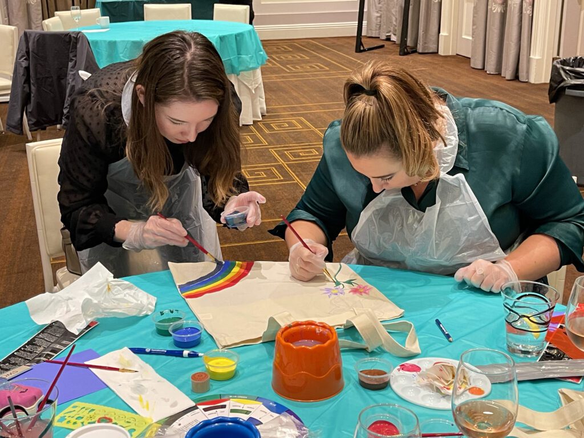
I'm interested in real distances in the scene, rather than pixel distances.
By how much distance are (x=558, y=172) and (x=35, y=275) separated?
2.47 m

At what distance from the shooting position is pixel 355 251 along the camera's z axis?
1.97 m

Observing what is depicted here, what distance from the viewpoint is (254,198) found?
1986mm

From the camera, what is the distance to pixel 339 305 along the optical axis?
1.51 m

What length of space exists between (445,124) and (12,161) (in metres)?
4.12

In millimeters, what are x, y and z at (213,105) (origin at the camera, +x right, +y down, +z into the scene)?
(-206, -300, 1843)

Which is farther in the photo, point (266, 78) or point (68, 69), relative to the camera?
point (266, 78)

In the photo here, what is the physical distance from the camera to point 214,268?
1.70 m

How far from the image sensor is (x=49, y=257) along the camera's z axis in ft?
7.45

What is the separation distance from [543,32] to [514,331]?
5940 mm

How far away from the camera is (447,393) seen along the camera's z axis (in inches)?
46.4

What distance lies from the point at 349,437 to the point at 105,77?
4.47 feet

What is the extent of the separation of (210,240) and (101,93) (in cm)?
63

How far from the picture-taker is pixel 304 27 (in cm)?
1037

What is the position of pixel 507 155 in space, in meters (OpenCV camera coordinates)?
(0.54, -0.16, 1.74)

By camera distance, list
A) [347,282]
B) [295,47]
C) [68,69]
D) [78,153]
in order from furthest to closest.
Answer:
[295,47] → [68,69] → [78,153] → [347,282]

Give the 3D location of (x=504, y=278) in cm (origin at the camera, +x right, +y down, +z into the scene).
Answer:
(47, 13, 154)

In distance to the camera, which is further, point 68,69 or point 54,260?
point 68,69

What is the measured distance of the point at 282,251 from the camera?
353 centimetres

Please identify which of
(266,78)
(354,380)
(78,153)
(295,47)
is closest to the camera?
(354,380)

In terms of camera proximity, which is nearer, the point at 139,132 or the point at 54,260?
the point at 139,132

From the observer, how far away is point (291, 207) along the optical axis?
4.05 metres

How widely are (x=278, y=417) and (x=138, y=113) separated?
1017 millimetres
